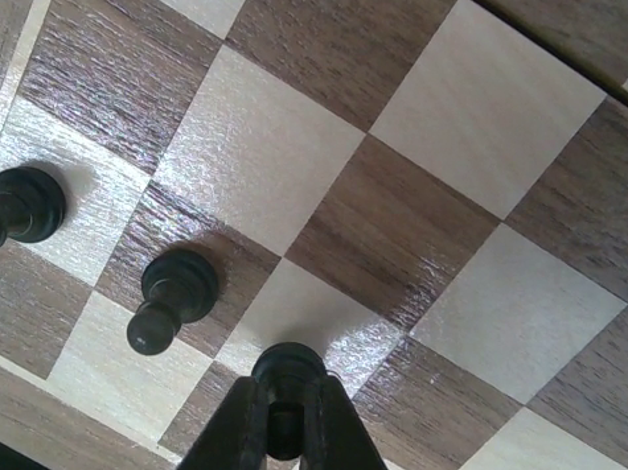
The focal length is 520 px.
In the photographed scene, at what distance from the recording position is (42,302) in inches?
4.44

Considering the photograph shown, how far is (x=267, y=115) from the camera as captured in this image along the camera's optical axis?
95mm

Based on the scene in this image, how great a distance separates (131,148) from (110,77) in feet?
0.045

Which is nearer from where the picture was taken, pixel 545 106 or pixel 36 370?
pixel 545 106

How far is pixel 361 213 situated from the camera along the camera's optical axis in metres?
0.101

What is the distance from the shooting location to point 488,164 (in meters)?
0.096

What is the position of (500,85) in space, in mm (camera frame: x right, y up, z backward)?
(32, 26, -91)

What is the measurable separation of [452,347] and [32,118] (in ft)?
0.318

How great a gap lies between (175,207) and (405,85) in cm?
5.0

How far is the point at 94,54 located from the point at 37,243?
4.3 centimetres

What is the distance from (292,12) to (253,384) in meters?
0.064

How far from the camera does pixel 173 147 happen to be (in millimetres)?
98

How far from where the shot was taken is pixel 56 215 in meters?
0.100

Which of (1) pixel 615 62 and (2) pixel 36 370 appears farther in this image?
(2) pixel 36 370

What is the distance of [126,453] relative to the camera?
0.127 m

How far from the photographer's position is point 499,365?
11.1 centimetres

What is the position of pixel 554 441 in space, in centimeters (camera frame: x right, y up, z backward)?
(5.3, -4.5, -11.7)

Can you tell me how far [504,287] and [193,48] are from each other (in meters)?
0.075

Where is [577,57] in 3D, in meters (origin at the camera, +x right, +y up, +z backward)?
(0.044, 0.030, -0.089)

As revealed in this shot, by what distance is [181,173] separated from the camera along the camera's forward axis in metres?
0.100

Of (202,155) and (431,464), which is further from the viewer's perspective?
(431,464)
